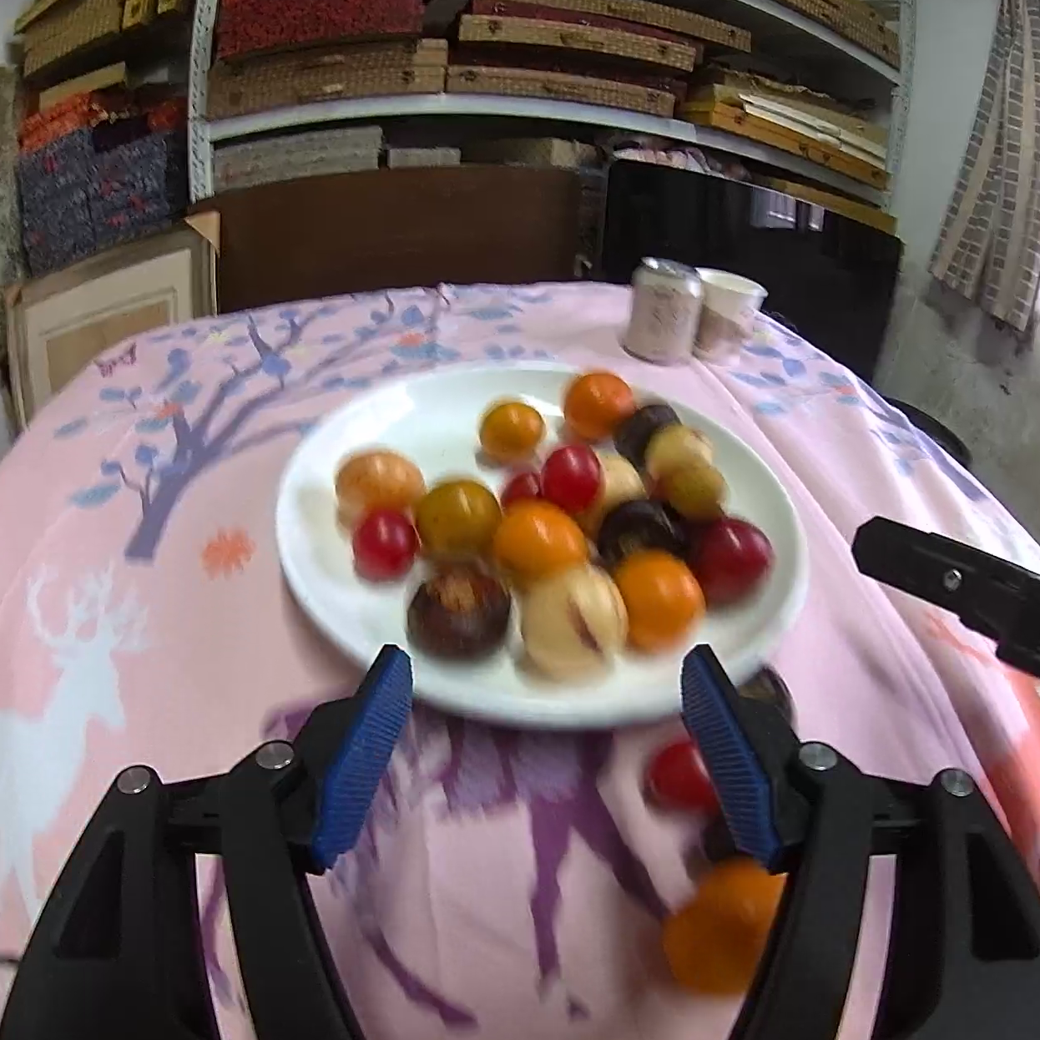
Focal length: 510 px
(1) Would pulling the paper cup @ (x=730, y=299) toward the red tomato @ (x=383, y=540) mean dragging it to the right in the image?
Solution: no
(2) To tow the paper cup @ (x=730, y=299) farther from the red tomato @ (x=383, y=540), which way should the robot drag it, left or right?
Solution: right
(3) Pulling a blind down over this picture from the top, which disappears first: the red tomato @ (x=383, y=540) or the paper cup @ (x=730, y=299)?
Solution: the paper cup
